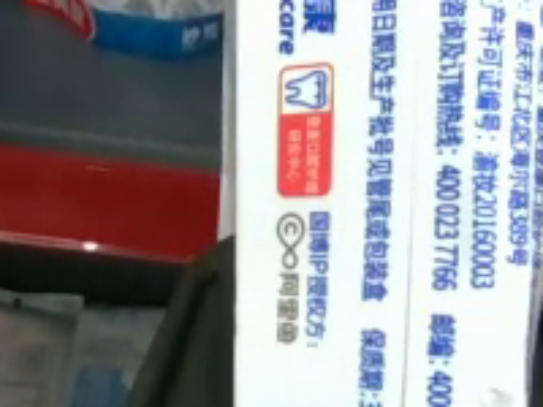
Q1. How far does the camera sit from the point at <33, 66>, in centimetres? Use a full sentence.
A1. From the lens, the point at <33, 66> is about 39.9 cm away.

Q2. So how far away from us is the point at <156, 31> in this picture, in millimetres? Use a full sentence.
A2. The camera sees the point at <156, 31> at a depth of 410 mm.

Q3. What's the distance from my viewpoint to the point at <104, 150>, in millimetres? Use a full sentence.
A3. From the lens, the point at <104, 150> is about 361 mm away.

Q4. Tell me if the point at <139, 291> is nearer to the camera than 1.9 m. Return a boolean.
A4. true

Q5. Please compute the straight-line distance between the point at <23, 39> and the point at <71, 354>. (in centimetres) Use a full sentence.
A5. The point at <23, 39> and the point at <71, 354> sit about 40.1 cm from each other.

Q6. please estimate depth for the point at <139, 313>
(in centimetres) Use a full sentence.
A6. The point at <139, 313> is at a depth of 80.2 cm.

